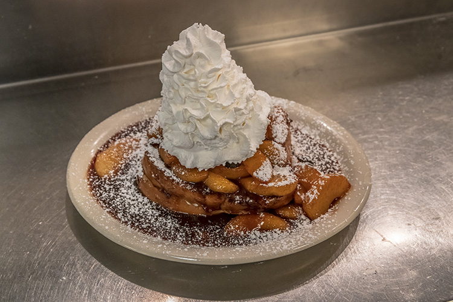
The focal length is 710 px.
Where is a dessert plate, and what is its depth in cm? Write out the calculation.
Position in the image: (223, 254)
Endpoints: (69, 194), (368, 191)
Size in pixels = √((368 - 69)² + (194 - 191)²) = 299 px
Physical size ≈ 25.9 cm
Depth = focal length × physical size / size in pixels = 710 × 25.9 / 299 = 61.5 cm
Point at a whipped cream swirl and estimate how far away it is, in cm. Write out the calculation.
Position in the image: (208, 102)
Endpoints: (188, 28), (225, 162)
Size in pixels = √((225 - 188)² + (162 - 28)²) = 139 px
Physical size ≈ 11.8 cm
Depth = focal length × physical size / size in pixels = 710 × 11.8 / 139 = 60.3 cm
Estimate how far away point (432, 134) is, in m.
0.756
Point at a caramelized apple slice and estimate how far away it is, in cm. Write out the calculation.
Position in the image: (254, 223)
Endpoints: (224, 226), (287, 222)
Size in pixels = √((287 - 224)² + (226 - 222)²) = 63 px
Physical size ≈ 5.4 cm
Depth = focal length × physical size / size in pixels = 710 × 5.4 / 63 = 60.9 cm
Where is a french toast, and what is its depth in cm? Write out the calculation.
Position in the image: (222, 180)
Endpoints: (139, 187), (293, 174)
Size in pixels = √((293 - 139)² + (187 - 174)²) = 155 px
Physical size ≈ 13.5 cm
Depth = focal length × physical size / size in pixels = 710 × 13.5 / 155 = 61.8 cm
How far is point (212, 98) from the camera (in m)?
0.594
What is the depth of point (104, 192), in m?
0.640
